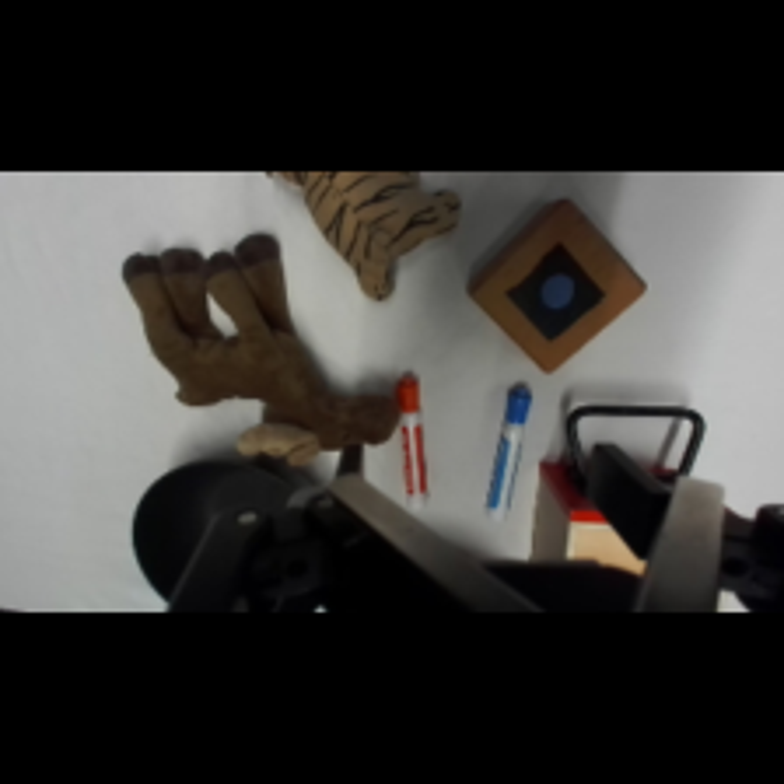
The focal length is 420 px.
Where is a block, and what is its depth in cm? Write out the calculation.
Pixel: (558, 281)
Edges: (513, 242), (600, 328)
Size in the image = √((600 - 513)² + (328 - 242)²) = 122 px
Physical size ≈ 8.9 cm
Depth = focal length · physical size / size in the image = 420 · 8.9 / 122 = 30.6 cm
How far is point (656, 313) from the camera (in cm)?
33.4
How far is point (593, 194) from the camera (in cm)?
31.0
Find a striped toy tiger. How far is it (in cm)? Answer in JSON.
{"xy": [372, 218], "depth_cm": 25.5}
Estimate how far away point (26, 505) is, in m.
0.45
